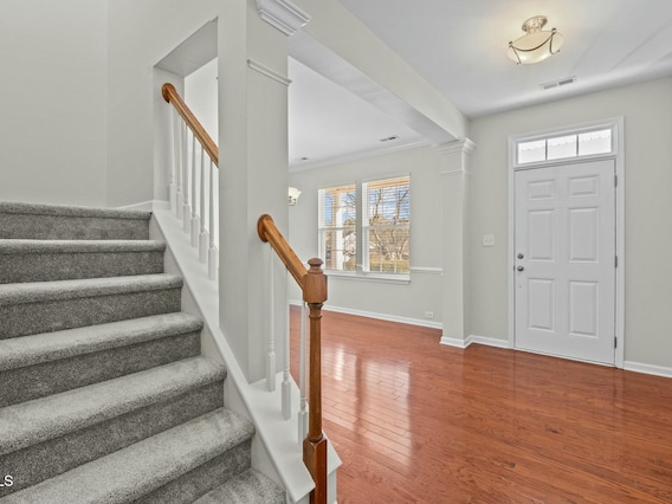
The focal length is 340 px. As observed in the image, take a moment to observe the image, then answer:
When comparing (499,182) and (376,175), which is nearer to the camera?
(499,182)

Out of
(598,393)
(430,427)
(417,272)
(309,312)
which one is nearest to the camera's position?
(309,312)

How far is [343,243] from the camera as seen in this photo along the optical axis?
19.0ft

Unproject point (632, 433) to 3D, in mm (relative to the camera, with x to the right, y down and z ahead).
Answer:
(1855, 1136, 2066)

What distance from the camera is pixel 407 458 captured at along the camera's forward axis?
1869mm

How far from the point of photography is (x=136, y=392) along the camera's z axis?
1327 millimetres

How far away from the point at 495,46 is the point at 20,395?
329 cm

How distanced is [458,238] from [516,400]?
1.85m

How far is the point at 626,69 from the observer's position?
2.76 m

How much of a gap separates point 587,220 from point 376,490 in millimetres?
3148

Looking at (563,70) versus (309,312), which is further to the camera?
(563,70)

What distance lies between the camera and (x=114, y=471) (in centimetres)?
115

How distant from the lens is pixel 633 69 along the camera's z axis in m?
2.76

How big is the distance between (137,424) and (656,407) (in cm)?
326

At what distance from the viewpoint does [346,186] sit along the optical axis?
18.6ft

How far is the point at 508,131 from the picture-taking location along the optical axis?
3726 mm

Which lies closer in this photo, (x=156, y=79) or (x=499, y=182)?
(x=156, y=79)

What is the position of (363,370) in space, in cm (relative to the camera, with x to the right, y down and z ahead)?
(26, 109, 316)

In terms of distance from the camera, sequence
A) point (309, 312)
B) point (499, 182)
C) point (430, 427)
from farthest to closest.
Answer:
1. point (499, 182)
2. point (430, 427)
3. point (309, 312)

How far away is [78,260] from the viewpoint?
5.50 feet

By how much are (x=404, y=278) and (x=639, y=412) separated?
299cm

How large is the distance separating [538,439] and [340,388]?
1.43 m

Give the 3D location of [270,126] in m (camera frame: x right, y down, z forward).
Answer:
(-0.30, -0.59, 1.63)
